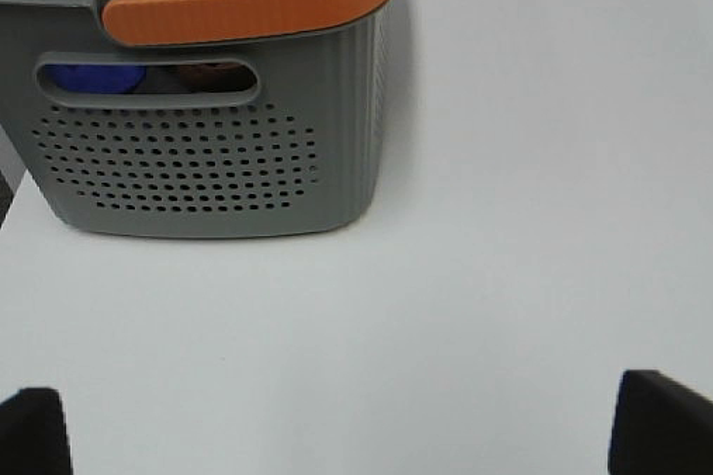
For the fingertips, which is closer: the blue cloth at (92, 76) or the grey basket at (210, 149)?
The grey basket

